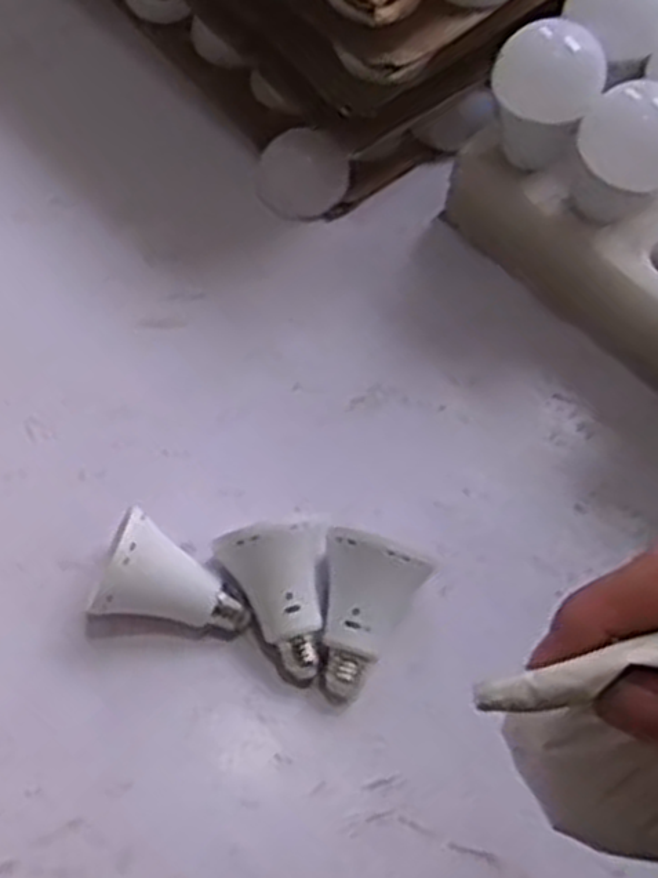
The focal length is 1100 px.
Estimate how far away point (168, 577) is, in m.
0.608
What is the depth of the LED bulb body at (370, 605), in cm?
62.7
